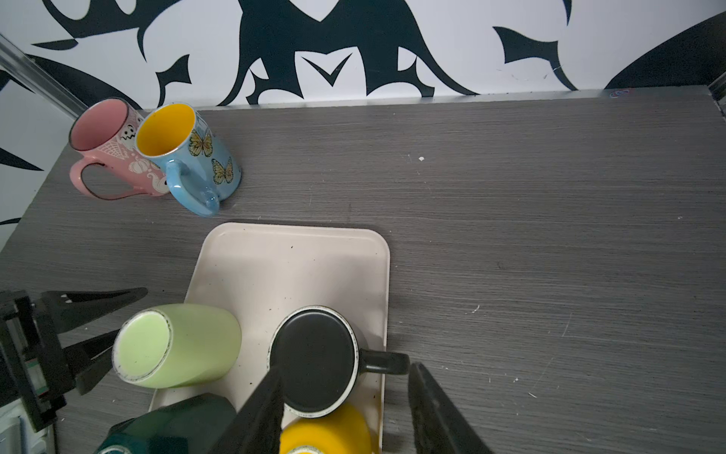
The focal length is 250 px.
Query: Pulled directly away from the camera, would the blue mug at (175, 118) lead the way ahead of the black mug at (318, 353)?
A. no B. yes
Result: B
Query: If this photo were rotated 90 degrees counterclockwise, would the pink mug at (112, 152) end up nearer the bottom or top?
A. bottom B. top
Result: A
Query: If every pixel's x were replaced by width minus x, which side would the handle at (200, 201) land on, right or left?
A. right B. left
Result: A
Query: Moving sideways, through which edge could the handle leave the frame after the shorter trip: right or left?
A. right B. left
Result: B
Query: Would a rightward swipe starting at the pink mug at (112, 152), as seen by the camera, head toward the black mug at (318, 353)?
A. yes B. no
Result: A
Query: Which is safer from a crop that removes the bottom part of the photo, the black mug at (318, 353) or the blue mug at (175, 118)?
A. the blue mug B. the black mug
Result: A
